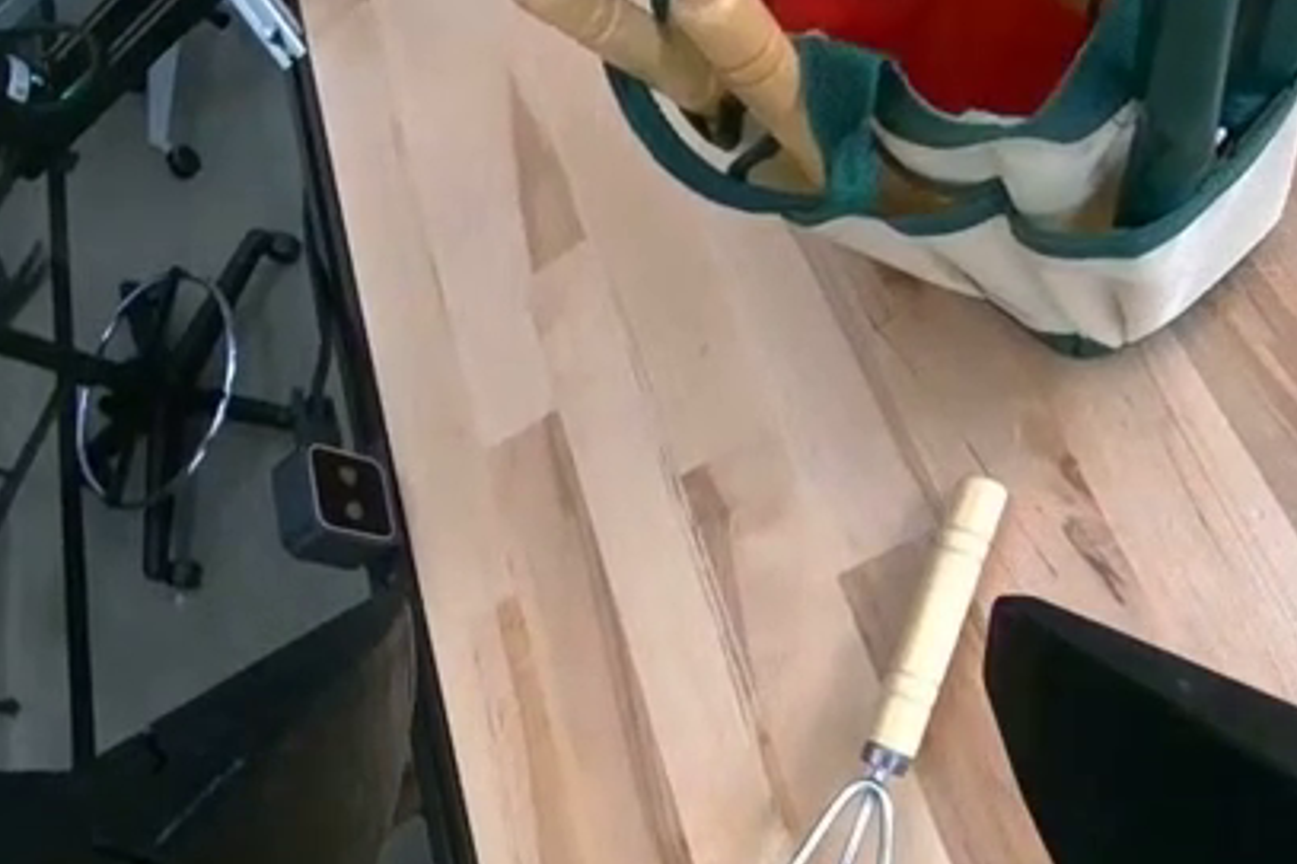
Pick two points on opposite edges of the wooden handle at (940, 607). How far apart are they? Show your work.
Real span ≈ 9.2 cm
Endpoints: (889, 749), (988, 480)
Span in pixels = √((988 − 889)² + (749 − 480)²) = 287 px
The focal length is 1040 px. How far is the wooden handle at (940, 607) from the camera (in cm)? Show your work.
Depth = focal length × real span / span in pixels = 1040 × 9.2 / 287 = 33.3 cm
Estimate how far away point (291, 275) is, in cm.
192.8
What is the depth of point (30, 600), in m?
2.21
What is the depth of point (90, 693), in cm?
201.2
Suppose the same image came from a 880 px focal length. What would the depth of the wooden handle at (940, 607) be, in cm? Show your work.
Depth = focal length × real span / span in pixels = 880 × 9.2 / 287 = 28.2 cm
